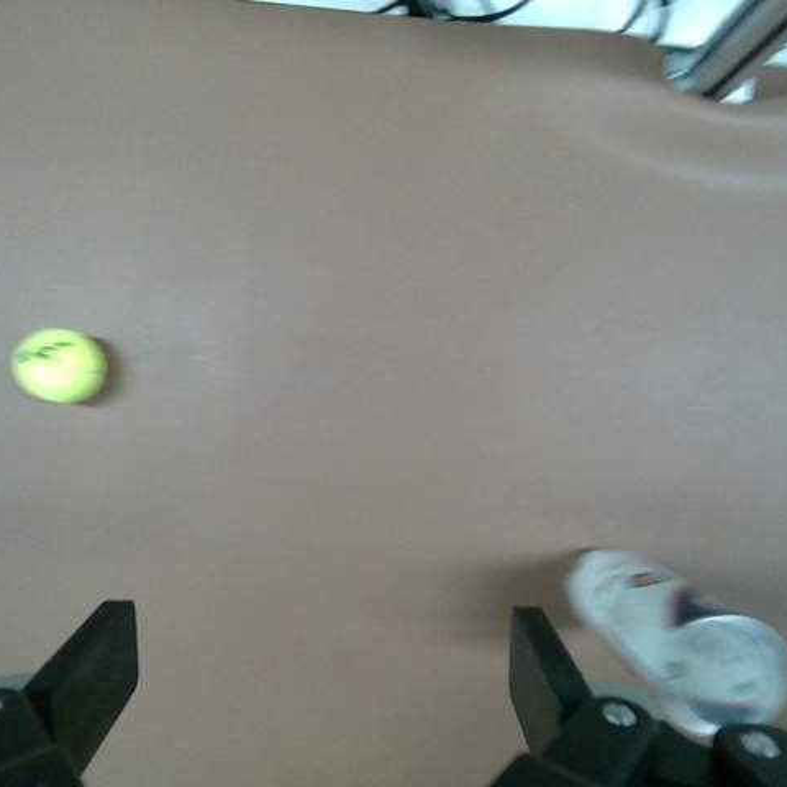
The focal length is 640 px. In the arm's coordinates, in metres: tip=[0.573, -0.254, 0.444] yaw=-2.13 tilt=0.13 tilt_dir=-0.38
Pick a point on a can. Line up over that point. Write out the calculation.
Can: at (677, 640)
Where the gripper would land: (366, 484)
Error right in the picture ≈ 0.200 m
Error up in the picture ≈ -0.082 m
Picture right, in the arm's axes = (cos(yaw), sin(yaw)) = (cos(-2.13), sin(-2.13)) = (-0.531, -0.848)
Picture up, in the arm's axes = (-sin(yaw), cos(yaw)) = (0.848, -0.531)
Move = error right × picture right + error up × picture up = 0.200 × (-0.531, -0.848) + (-0.082) × (0.848, -0.531) = (-0.176, -0.126) m
New position = tip + move = (0.573, -0.254) + (-0.176, -0.126) = (0.397, -0.380) m
Length of the move = √((-0.176)² + (-0.126)²) = 0.216 m
Lined up already (within 0.02 m)? 0.216 ≥ 0.02, so no
